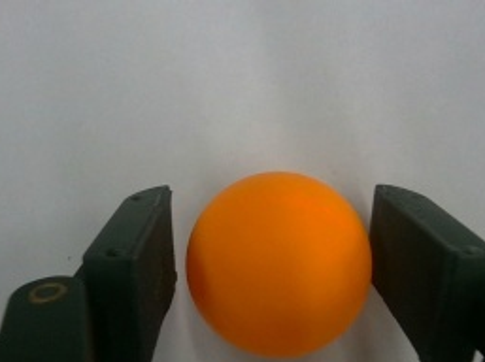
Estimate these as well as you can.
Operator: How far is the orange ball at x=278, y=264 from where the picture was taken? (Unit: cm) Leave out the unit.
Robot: 7.7
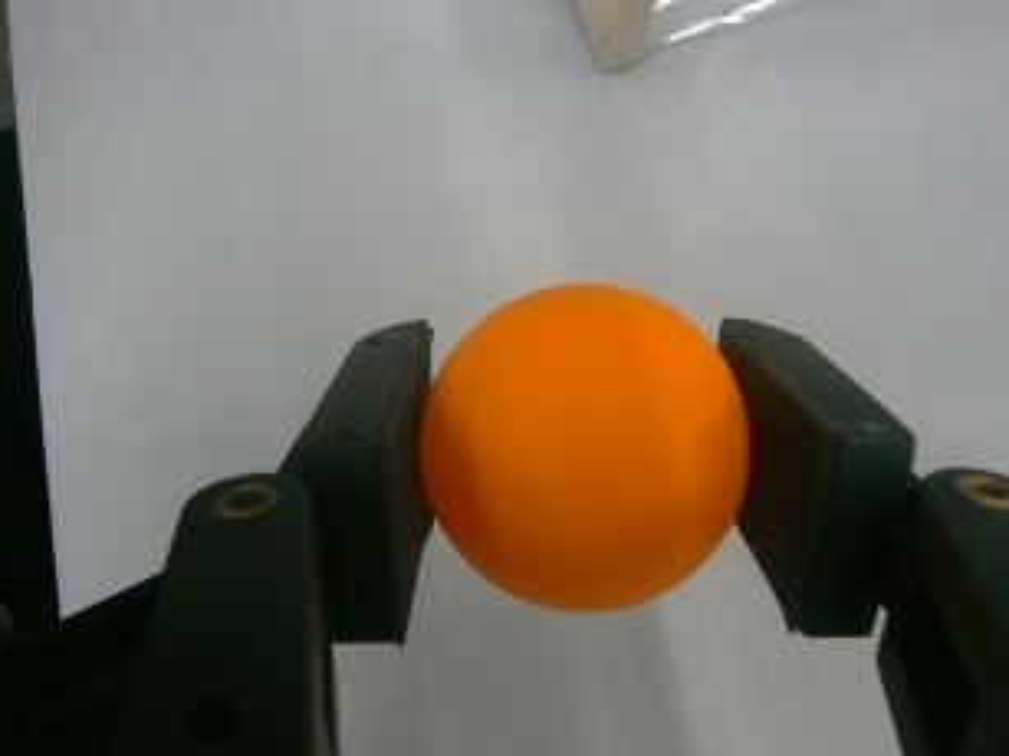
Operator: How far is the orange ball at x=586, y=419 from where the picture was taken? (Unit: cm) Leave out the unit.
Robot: 8.7
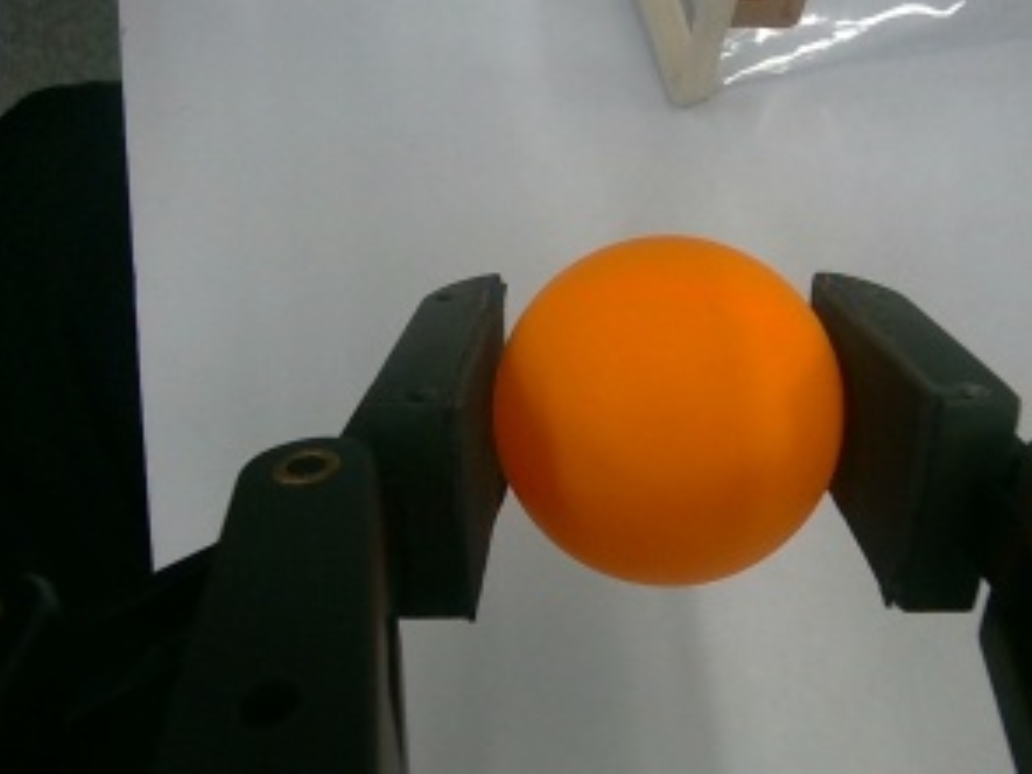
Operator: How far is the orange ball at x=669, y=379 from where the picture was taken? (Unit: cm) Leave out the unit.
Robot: 8.7
